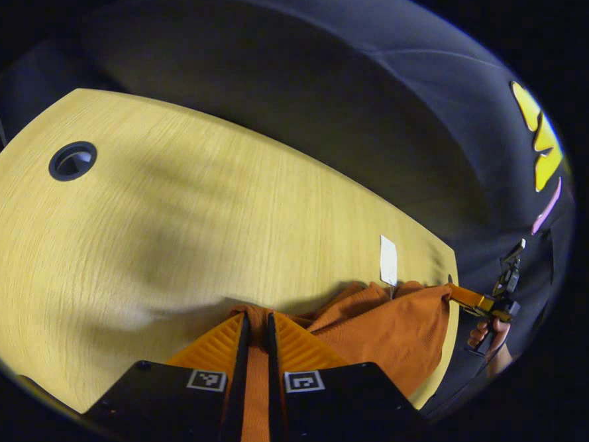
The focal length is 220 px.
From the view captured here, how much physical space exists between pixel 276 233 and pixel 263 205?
37 mm

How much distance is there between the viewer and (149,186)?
157 mm

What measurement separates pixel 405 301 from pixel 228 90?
35.8 centimetres

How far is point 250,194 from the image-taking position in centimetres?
21.5

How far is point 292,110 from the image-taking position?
19.5 cm

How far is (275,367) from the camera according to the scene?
0.08 m

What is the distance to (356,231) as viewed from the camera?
0.943ft

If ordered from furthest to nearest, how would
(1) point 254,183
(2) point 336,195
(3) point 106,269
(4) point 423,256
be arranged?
(4) point 423,256 > (2) point 336,195 > (1) point 254,183 > (3) point 106,269

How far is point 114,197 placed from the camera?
134 millimetres

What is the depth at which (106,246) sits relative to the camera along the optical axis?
11.8 centimetres

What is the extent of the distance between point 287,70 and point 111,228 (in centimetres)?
21.6

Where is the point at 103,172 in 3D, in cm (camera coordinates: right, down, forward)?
(-17.3, -5.4, 13.2)

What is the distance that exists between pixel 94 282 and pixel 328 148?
29.3 centimetres

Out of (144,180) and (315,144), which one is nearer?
(144,180)

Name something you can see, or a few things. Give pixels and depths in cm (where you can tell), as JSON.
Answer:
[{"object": "rust-orange garment", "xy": [387, 330]}, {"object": "dark round grommet", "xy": [71, 161]}, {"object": "pale wooden counter", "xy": [161, 211], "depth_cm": 15.8}]

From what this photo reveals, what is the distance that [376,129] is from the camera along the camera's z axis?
0.656 ft

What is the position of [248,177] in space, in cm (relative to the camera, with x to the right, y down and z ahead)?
(-4.8, -5.3, 22.0)

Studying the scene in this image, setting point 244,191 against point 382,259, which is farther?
point 382,259
